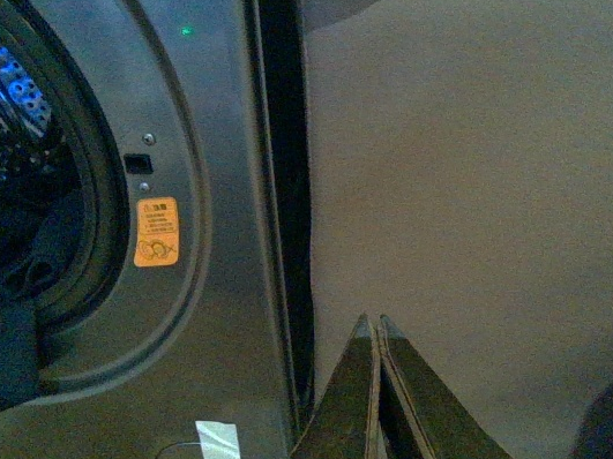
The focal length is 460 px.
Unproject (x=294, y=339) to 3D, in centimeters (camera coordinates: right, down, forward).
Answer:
(-1.0, 10.1, 42.3)

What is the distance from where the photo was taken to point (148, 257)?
1.201 ft

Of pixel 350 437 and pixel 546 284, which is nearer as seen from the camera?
pixel 350 437

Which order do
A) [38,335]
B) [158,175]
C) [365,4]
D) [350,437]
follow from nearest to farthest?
[350,437], [365,4], [158,175], [38,335]

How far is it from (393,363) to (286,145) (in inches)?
10.69

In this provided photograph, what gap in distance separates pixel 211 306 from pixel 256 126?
16.0 centimetres

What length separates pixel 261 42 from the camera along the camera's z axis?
0.28 metres

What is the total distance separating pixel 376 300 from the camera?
1.272 feet

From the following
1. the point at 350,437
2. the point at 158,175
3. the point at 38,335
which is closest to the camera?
the point at 350,437

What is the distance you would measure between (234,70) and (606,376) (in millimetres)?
415

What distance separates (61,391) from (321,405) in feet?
1.57

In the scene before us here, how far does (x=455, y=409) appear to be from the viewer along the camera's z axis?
0.230 ft

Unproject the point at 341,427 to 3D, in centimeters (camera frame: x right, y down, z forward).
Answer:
(0.5, 2.9, 6.7)

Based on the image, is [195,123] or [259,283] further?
[259,283]

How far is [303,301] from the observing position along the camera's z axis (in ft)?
1.35

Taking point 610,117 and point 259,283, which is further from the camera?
point 259,283

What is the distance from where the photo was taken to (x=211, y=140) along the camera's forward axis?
0.30m

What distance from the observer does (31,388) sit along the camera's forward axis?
0.43 m

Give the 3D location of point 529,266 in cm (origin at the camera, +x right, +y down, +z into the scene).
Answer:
(17.3, 2.9, 34.9)

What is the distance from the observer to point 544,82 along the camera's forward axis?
272 mm

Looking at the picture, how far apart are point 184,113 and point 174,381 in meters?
0.26

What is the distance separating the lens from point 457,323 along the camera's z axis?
39.0 centimetres

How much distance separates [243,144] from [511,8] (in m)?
0.18
